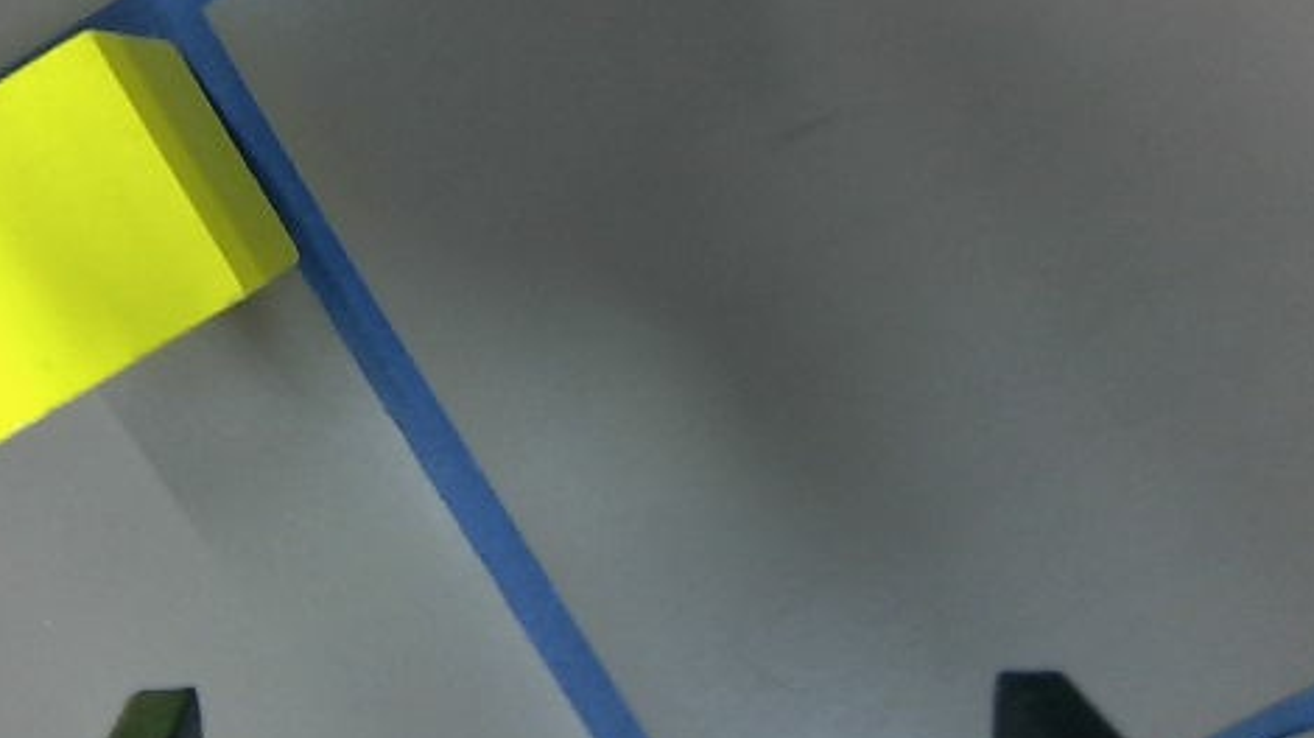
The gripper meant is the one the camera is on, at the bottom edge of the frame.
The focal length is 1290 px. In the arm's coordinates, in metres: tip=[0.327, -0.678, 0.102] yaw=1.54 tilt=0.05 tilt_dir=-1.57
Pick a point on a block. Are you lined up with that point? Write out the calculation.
Block: at (79, 213)
Going straight down, the gripper lands at: (575, 475)
Error right in the image ≈ -0.079 m
Error up in the image ≈ 0.058 m
Image right, in the arm's axes = (cos(yaw), sin(yaw)) = (cos(1.54), sin(1.54)) = (0.031, 1.000)
Image up, in the arm's axes = (-sin(yaw), cos(yaw)) = (-1.000, 0.031)
Move = error right × image right + error up × image up = -0.079 × (0.031, 1.000) + 0.058 × (-1.000, 0.031) = (-0.060, -0.077) m
Goal = tip + move = (0.327, -0.678) + (-0.060, -0.077) = (0.267, -0.755) m
Length of the move = √((-0.060)² + (-0.077)²) = 0.098 m
Lined up (within 0.02 m)? 0.098 ≥ 0.02, so no
